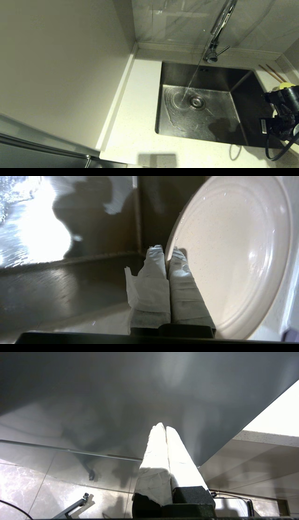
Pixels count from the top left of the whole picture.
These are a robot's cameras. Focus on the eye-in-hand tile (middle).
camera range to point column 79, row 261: 0.32 meters
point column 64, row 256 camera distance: 0.32 meters
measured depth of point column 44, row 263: 0.30 meters
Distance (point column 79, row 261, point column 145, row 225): 0.17 meters
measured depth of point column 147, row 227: 0.36 meters
